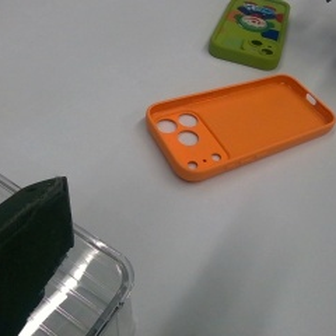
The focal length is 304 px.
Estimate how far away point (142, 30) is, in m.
0.334
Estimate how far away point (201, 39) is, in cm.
33.4
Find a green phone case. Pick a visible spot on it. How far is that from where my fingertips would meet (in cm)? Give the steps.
Where the fingertips would meet: at (221, 185), depth ≈ 11.2 cm
Green phone case: at (251, 28), depth ≈ 34.0 cm
Ahead = object depth - fingertip depth = 34.0 - 11.2 = 22.8 cm
Right of the fingertips ≈ 5.6 cm
Down from the fingertips ≈ -16.3 cm
Total distance = √(ahead² + right² + down²) = √(22.8² + 5.6² + (-16.3)²) = 28.6 cm
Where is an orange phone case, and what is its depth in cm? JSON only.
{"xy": [240, 123], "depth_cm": 25.2}
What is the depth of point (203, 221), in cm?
19.2
